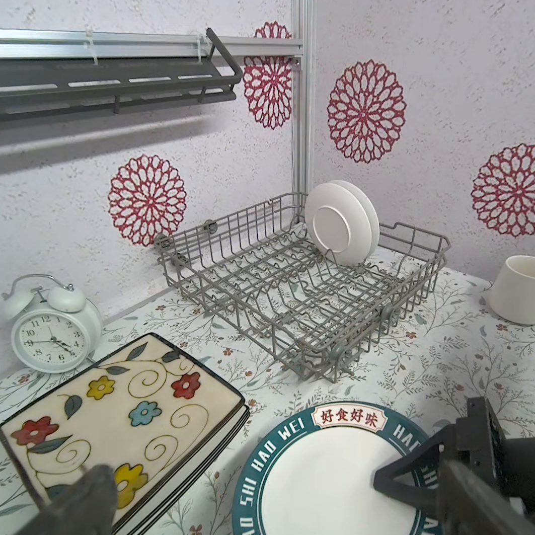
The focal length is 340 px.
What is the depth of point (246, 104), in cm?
79.4
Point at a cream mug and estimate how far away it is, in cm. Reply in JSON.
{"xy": [527, 289], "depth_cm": 57.4}
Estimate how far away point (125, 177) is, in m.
0.633
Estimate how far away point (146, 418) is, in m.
0.408
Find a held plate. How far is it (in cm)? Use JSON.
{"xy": [329, 504], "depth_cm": 31.3}
